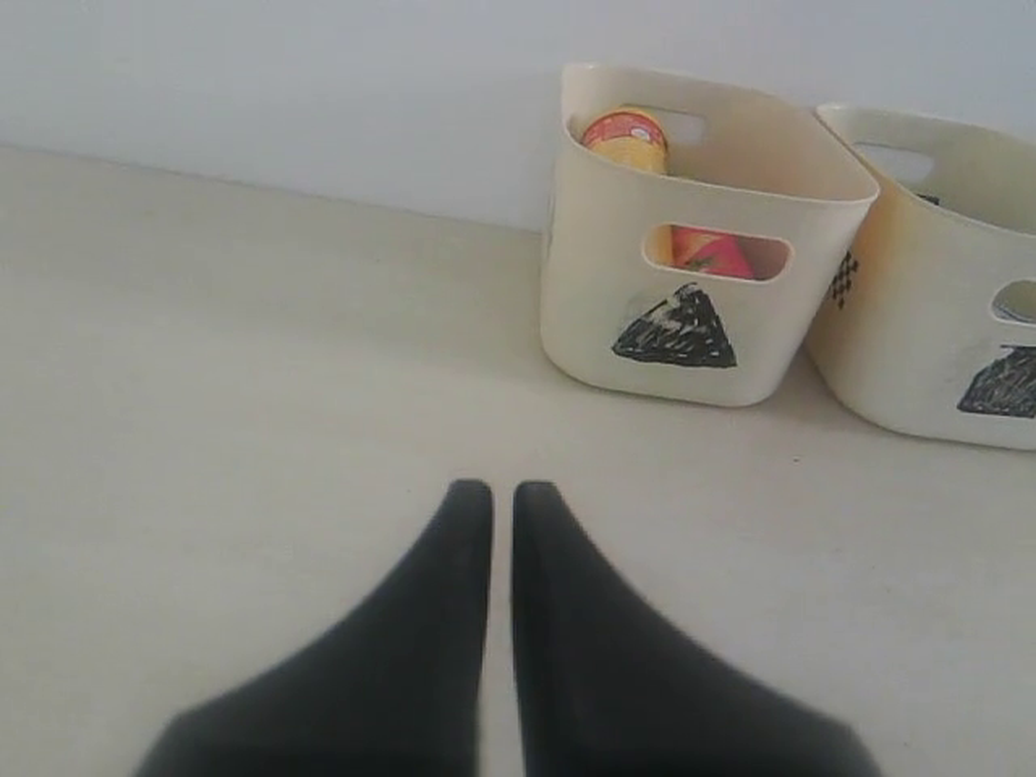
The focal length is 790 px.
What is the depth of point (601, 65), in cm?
60.1
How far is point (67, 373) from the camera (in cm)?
43.3
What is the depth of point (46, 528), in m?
0.344
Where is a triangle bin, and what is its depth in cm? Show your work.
Position in the image: (599, 259)
Edge pixels: (549, 219), (841, 261)
Span in the image = sqrt((841 - 549)**2 + (261 - 219)**2) = 295 px
Real span ~ 16.5 cm
Depth = focal length * real span / span in the image = 790 * 16.5 / 295 = 44.2 cm
